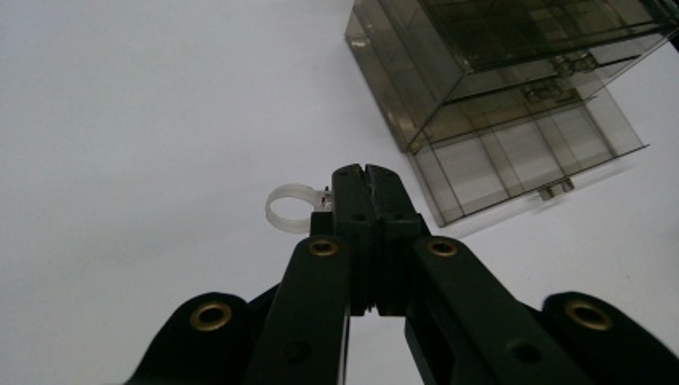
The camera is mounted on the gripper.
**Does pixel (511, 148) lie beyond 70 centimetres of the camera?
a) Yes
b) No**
b

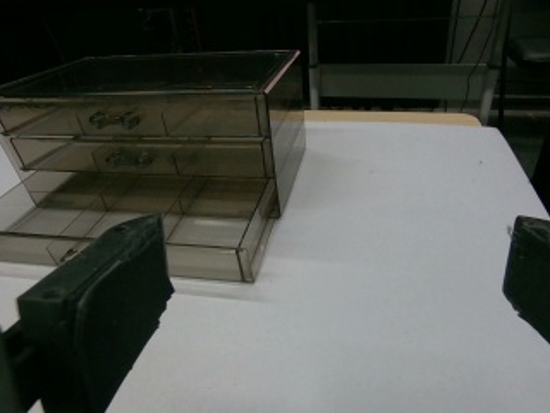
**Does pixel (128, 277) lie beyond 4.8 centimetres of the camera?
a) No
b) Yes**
b

